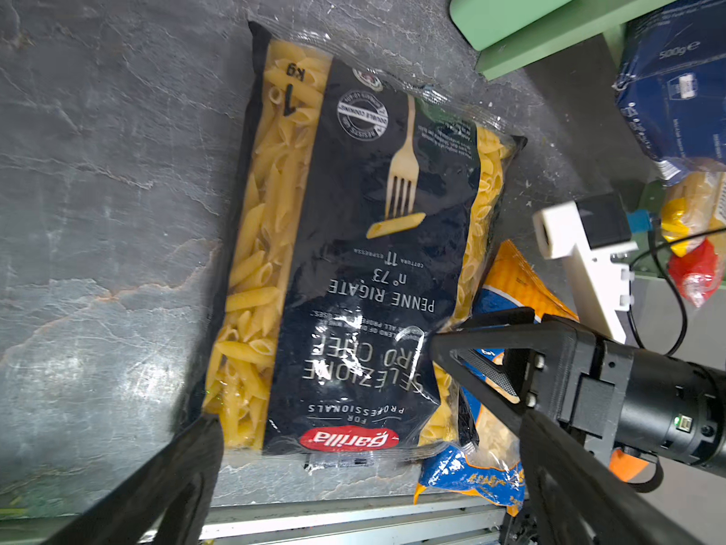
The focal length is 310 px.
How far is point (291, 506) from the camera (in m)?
0.256
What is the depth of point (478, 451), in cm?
30.5
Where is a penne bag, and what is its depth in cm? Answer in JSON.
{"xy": [371, 175], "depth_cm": 19.1}
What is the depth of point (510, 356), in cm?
18.8
